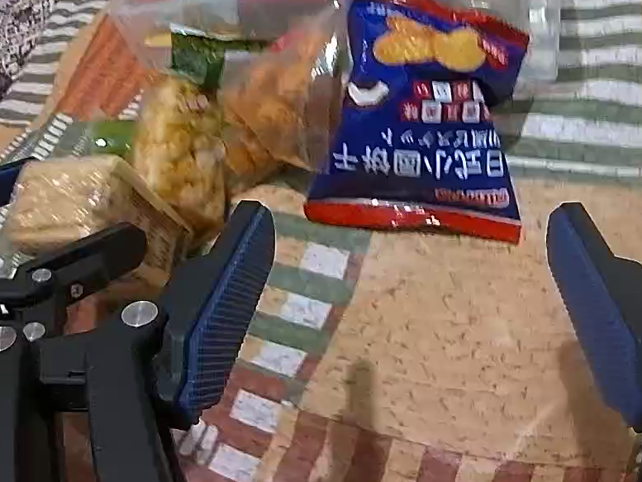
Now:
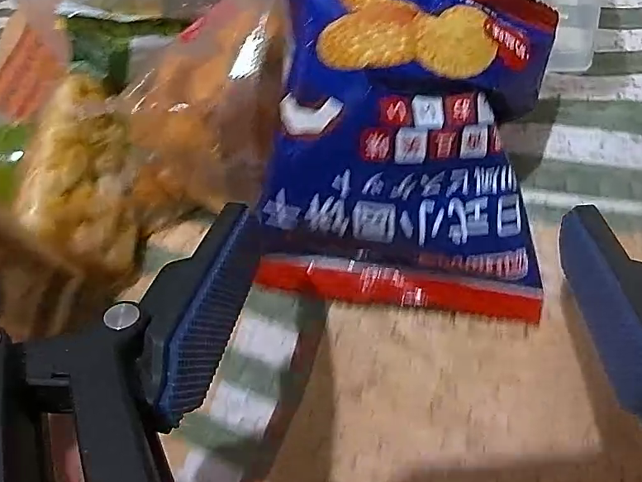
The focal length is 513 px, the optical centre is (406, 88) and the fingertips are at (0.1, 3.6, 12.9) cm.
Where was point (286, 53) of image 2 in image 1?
[349, 57]
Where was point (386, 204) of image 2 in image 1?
[414, 150]
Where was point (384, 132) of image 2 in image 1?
[415, 103]
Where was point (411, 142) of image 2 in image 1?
[431, 110]
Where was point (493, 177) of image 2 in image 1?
[483, 136]
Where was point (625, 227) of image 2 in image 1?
[579, 181]
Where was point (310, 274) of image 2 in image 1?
[358, 210]
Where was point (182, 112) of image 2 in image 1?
[271, 100]
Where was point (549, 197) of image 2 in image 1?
[525, 161]
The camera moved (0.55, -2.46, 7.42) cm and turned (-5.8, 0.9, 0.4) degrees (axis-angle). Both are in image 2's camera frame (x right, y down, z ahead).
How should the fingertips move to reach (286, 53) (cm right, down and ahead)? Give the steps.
Same point in image 1: (349, 57)
Lens distortion: small
Corrected for the turn = (349, 57) rotated by (5.8, -0.9, -0.4) degrees = (340, 5)
Shift in x = 340 - 286 = 54 px
Pixels from centre = 340 - 406 = -66 px
Depth = (focal length · move right - pixels from centre · move ahead) / shift = (513 · 0.55 - (-66) · 7.42) / 54 = (282.15 - (-489.72)) / 54 = 771.87 / 54 = 14.3 cm
Right of the camera = (x - centre x) · depth / focal length = (286 - 406) · 14.3 / 513 = -3.3 cm
Down from the camera = (y - centre y) · depth / focal length = (53 - 88) · 14.3 / 513 = -1.0 cm
From the fingertips = (right, down, depth) - fingertips = (-3.3, -1.0, 14.3) - (0.1, 3.6, 12.9) = (-3.4, -4.6, 1.4) cm
Between the fingers? no
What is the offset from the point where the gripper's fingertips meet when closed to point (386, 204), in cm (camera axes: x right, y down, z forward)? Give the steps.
Same point in image 1: (414, 150)
Lens distortion: small
Corrected for the turn = (414, 150) rotated by (5.8, -0.9, -0.4) degrees = (406, 98)
Shift in y = 98 - 204 = -106 px
Pixels from centre = 98 - 88 = 10 px
Depth = (focal length · move down - pixels from centre · move ahead) / shift = (513 · (-2.46) - 10 · 7.42) / (-106) = (-1261.98 - 74.2) / (-106) = -1336.18 / (-106) = 12.6 cm
Right of the camera = (x - centre x) · depth / focal length = (386 - 406) · 12.6 / 513 = -0.5 cm
Down from the camera = (y - centre y) · depth / focal length = (204 - 88) · 12.6 / 513 = 2.8 cm
From the fingertips = (right, down, depth) - fingertips = (-0.5, 2.8, 12.6) - (0.1, 3.6, 12.9) = (-0.6, -0.8, -0.3) cm
Between the fingers? yes
